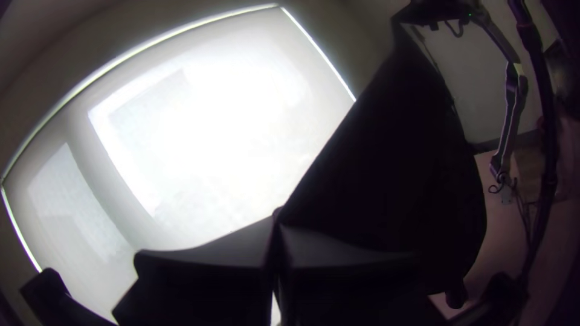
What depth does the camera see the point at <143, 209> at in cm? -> 61.5
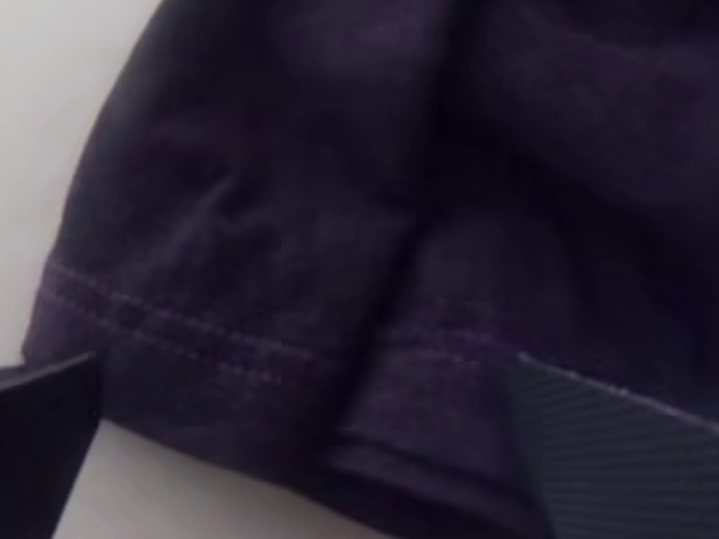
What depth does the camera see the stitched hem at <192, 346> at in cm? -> 13.2
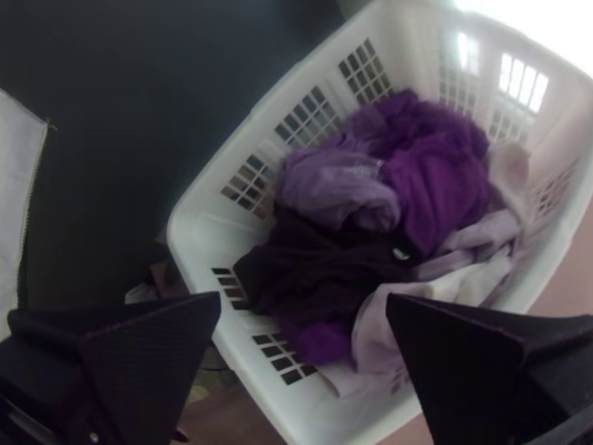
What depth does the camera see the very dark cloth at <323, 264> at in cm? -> 28.9
